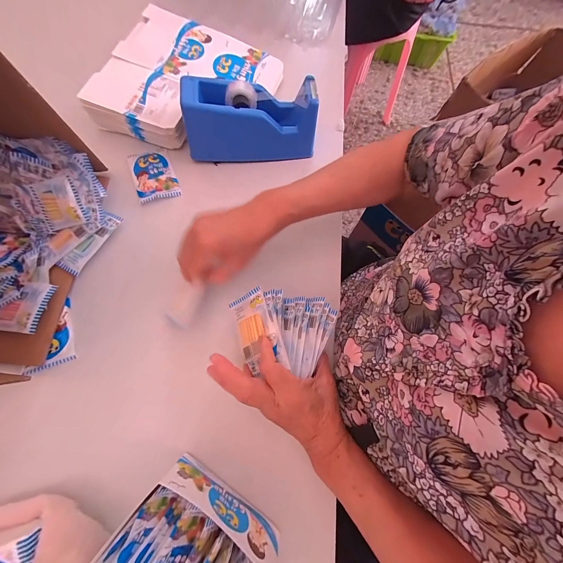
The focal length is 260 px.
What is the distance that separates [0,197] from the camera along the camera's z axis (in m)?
0.35

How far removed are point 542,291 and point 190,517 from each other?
0.34 meters

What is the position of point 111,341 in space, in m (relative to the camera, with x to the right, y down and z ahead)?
(-0.233, 0.082, 0.352)

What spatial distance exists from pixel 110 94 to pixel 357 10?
905 millimetres

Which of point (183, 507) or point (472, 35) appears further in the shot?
point (472, 35)

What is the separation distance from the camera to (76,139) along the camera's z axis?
13.73 inches

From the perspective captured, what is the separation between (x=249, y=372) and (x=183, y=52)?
21.26 inches

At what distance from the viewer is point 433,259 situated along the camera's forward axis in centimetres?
23.0

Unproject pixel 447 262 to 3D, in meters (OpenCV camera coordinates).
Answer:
(0.136, -0.015, 0.210)

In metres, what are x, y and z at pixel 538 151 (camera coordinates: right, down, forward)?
(0.176, -0.089, 0.175)

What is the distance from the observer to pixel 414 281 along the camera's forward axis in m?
0.24

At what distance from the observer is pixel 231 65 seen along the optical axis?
0.46m

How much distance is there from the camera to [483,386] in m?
0.17

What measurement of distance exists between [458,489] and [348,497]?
4.93 inches

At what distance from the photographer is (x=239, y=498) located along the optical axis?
0.29 meters

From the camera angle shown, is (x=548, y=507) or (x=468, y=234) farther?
(x=468, y=234)

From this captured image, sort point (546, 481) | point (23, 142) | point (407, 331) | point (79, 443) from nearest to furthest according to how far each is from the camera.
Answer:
point (546, 481)
point (407, 331)
point (79, 443)
point (23, 142)

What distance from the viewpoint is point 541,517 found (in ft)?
0.48

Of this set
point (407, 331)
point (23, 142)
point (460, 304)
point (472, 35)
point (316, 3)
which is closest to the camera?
point (460, 304)

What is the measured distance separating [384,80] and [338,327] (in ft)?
5.72

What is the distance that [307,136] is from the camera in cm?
41.0

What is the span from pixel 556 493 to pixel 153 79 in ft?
2.09

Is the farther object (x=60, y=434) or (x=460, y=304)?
(x=60, y=434)
